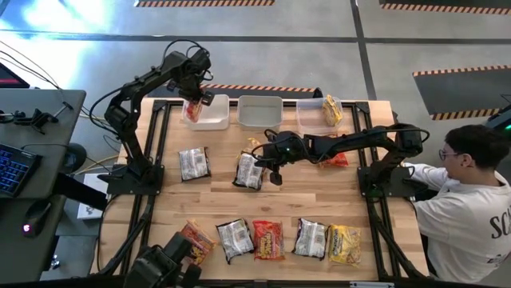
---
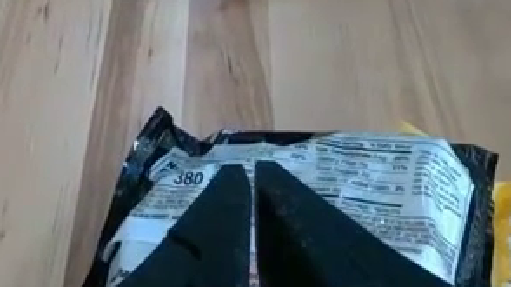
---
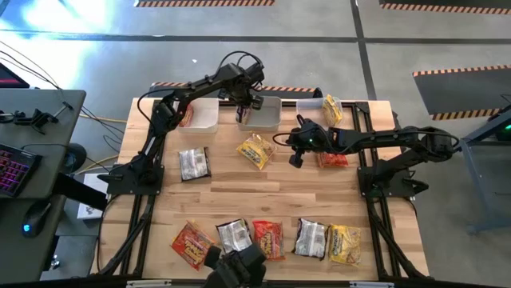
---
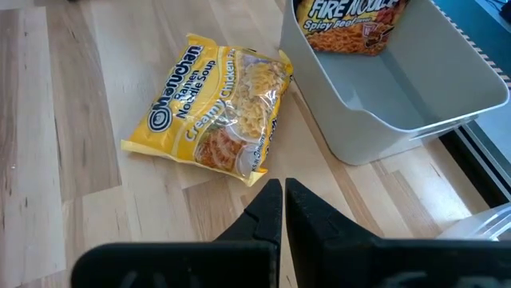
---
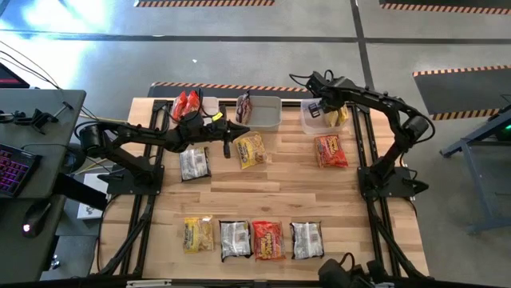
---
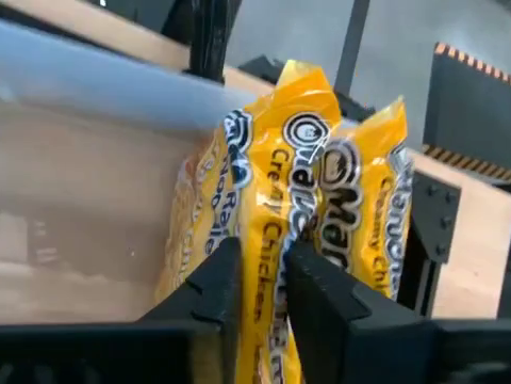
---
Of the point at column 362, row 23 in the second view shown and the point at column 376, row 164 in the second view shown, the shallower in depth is the point at column 376, row 164 in the second view shown.
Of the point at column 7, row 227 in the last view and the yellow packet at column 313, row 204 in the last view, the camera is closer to the yellow packet at column 313, row 204 in the last view.
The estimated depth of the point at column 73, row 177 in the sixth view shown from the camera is 18.2 cm.
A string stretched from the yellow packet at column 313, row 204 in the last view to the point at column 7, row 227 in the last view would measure 15.8 cm.
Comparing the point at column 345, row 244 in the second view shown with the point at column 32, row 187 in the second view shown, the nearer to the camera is the point at column 345, row 244 in the second view shown.
